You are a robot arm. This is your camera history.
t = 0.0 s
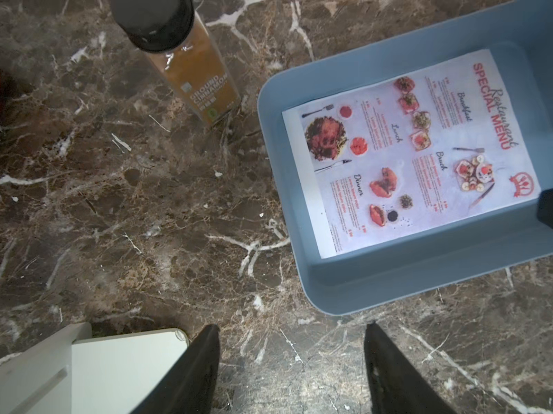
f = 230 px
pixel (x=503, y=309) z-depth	19.7 centimetres
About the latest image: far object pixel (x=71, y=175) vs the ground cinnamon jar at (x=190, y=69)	pixel (x=71, y=175)
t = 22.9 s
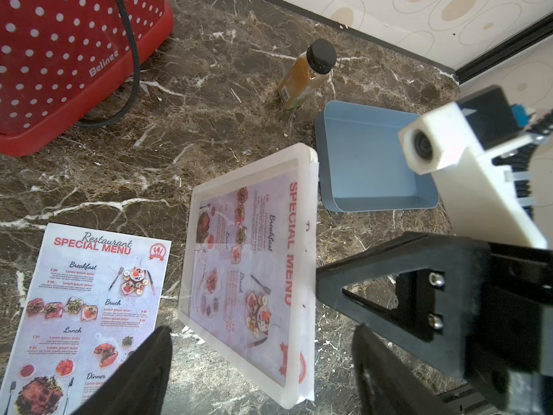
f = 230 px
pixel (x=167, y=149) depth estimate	32.6 centimetres
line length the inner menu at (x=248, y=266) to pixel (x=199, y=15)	39.8 centimetres
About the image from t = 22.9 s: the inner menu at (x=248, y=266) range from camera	19.8 centimetres
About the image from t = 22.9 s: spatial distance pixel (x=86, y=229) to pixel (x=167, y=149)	14.0 centimetres
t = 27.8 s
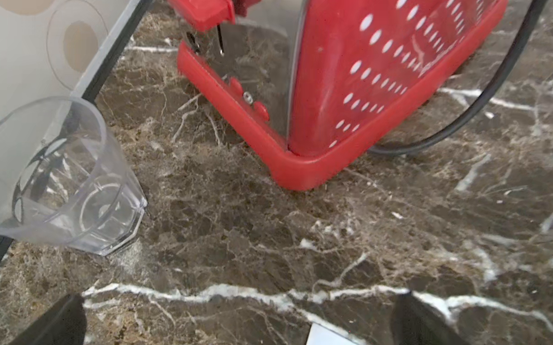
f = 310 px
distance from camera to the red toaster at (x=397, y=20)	14.2 centimetres
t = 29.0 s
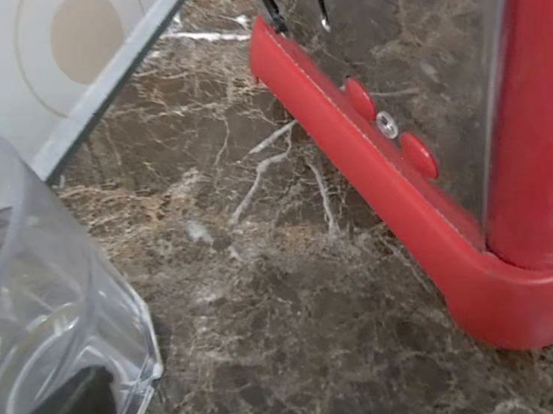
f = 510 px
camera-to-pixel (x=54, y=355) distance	15.2 centimetres
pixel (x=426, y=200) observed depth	15.2 centimetres
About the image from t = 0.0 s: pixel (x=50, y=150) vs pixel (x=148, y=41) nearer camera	pixel (x=148, y=41)
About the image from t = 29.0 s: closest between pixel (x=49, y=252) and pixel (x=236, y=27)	pixel (x=49, y=252)
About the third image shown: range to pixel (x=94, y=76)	36.1 centimetres
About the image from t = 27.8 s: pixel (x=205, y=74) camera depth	24.4 centimetres
